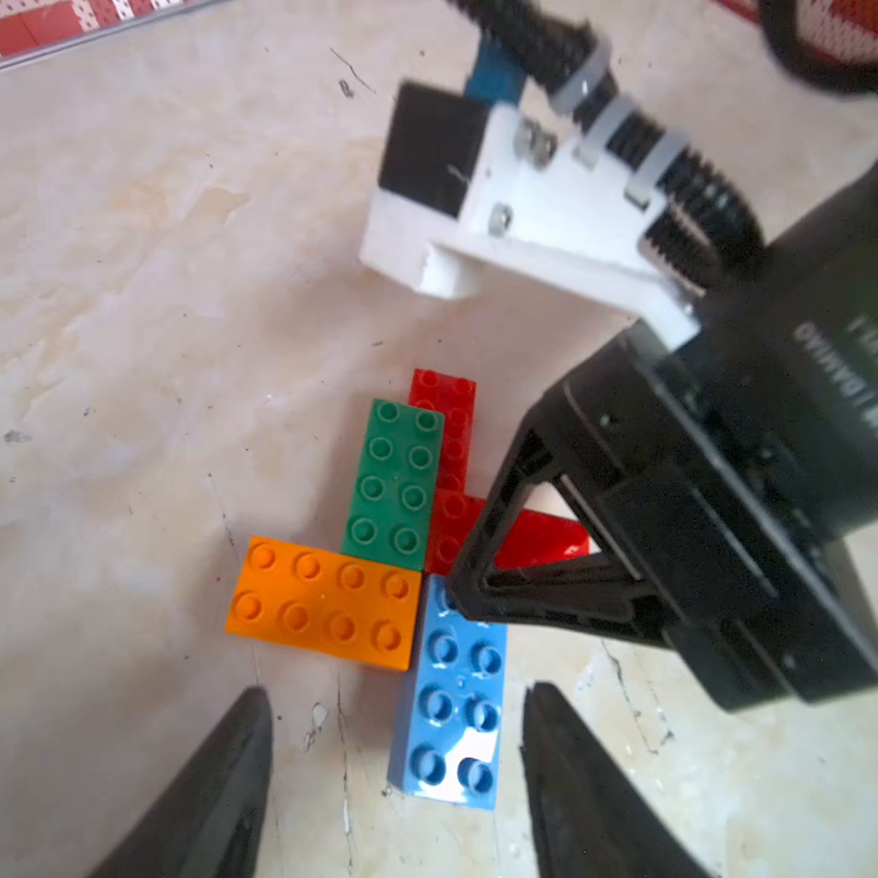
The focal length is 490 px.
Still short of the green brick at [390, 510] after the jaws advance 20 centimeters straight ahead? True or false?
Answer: False
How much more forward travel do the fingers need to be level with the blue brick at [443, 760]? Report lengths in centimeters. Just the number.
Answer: 3.0
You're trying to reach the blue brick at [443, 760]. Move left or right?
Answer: right
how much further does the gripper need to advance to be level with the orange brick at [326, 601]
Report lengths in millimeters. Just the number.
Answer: 65
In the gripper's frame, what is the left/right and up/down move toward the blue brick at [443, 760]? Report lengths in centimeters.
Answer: 1.5 right, 6.3 down
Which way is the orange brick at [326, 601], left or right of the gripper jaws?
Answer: left
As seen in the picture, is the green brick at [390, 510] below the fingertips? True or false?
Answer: False
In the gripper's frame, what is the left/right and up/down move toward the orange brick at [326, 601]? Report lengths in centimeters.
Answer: 2.3 left, 3.7 down
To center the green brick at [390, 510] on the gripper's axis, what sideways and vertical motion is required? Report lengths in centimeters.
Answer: 0.1 left, 2.0 down
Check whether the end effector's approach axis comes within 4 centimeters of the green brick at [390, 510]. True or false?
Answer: True
